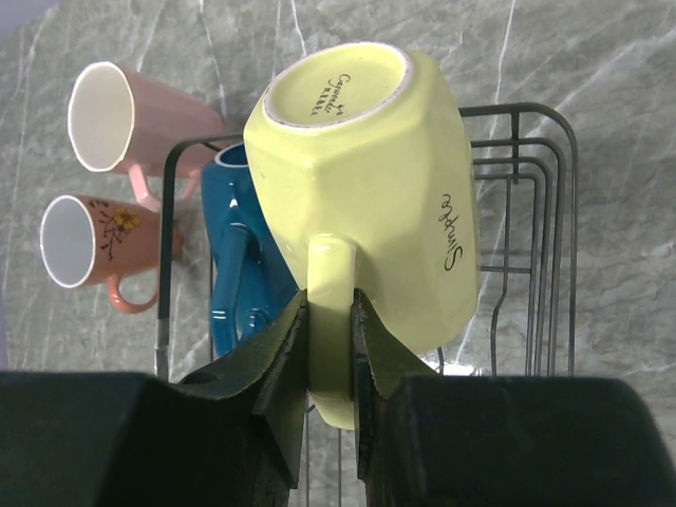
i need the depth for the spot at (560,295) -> The depth of the spot at (560,295) is 27.8 centimeters.
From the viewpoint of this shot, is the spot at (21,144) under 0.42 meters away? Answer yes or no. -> no
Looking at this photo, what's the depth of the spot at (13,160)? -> The depth of the spot at (13,160) is 58.5 centimeters.
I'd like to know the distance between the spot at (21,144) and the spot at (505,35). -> The distance separating the spot at (21,144) and the spot at (505,35) is roughly 63.3 centimeters.
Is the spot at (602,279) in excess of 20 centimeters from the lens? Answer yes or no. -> yes
